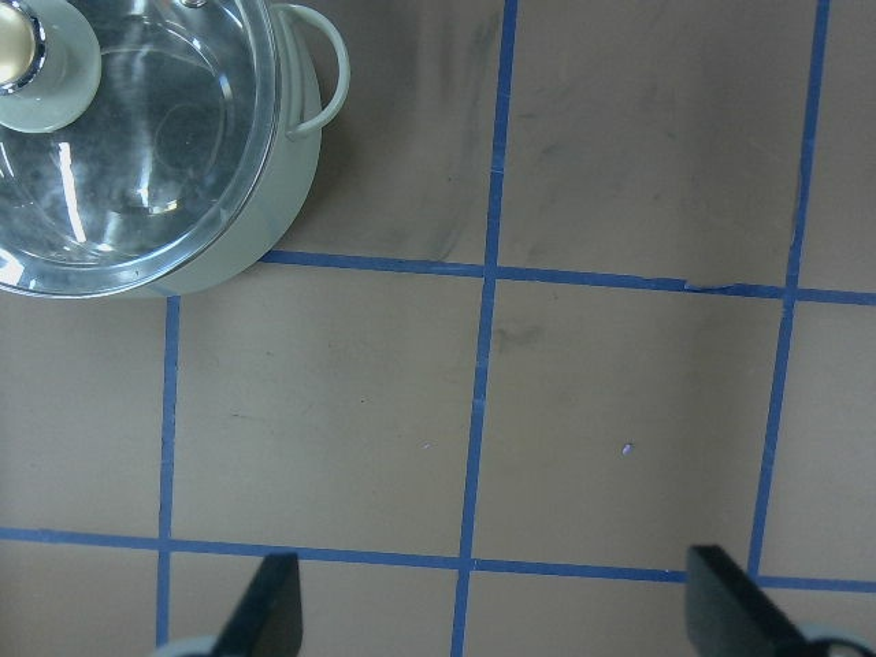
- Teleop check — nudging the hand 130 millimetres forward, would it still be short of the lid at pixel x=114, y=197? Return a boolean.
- true
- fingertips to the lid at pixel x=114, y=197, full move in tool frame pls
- The gripper should go 0.208 metres left, 0.116 metres up and 0.229 metres forward.
